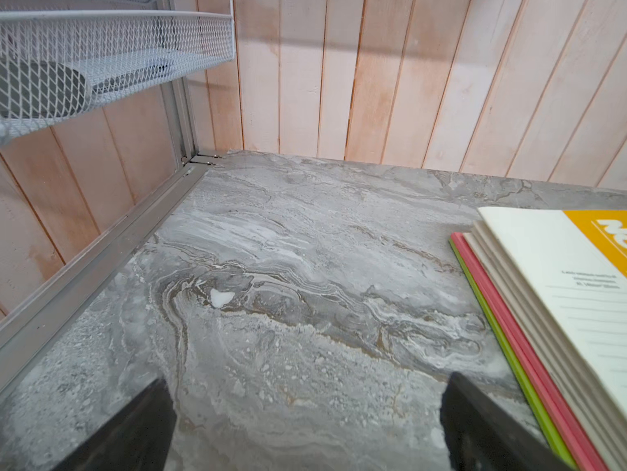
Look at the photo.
Are the gripper fingertips closer than 300 mm to the notebook at x=604, y=331?
a: No
b: Yes

b

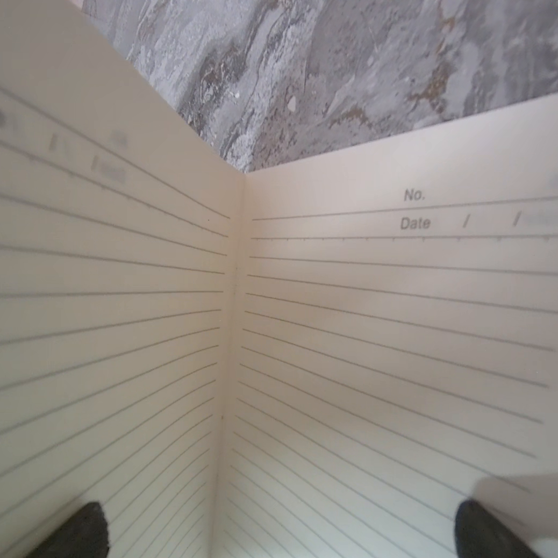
Are the gripper fingertips closer than 90 mm to the pages at x=376, y=346?
a: Yes
b: No

a

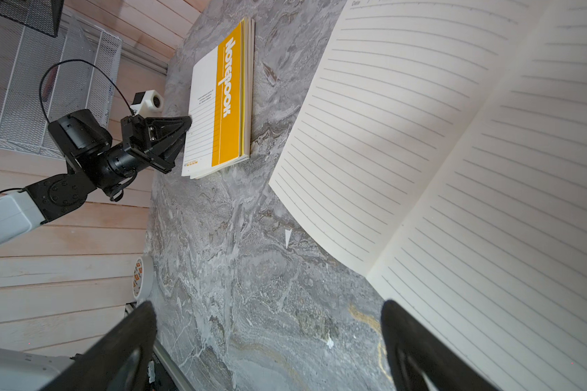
Are the gripper fingertips closer than 300 mm to the open lined book at x=454, y=158?
a: No
b: Yes

b

